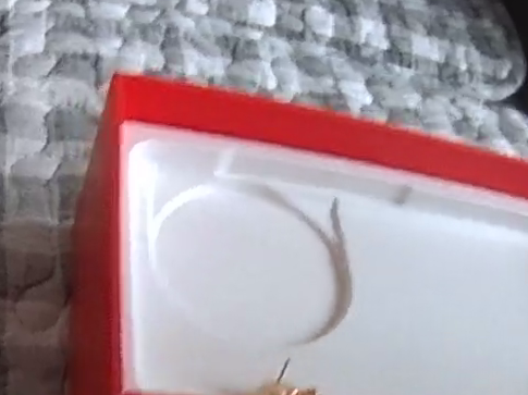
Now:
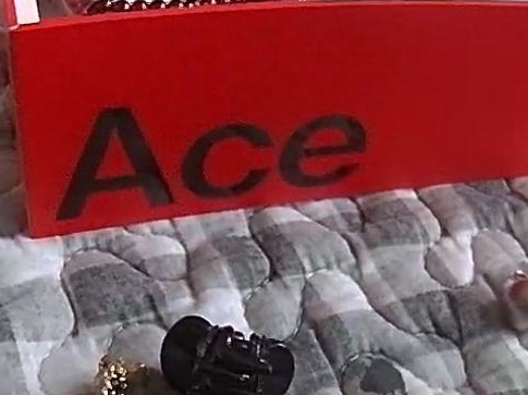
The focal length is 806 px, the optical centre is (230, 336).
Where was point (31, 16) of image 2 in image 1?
[124, 322]
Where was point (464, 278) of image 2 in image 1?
out of view
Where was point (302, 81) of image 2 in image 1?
out of view
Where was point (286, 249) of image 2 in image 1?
out of view
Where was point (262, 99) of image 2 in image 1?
out of view
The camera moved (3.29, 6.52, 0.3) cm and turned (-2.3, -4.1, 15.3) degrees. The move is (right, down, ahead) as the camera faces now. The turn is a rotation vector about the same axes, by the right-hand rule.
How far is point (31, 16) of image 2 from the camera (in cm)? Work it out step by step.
Match in image 1: (124, 322)
Lens distortion: too large to triangulate
Depth by eye ≈ 16.4 cm
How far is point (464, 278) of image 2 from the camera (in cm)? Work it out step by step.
Match in image 1: out of view, so can't triangulate
Depth by eye ≈ 18.7 cm
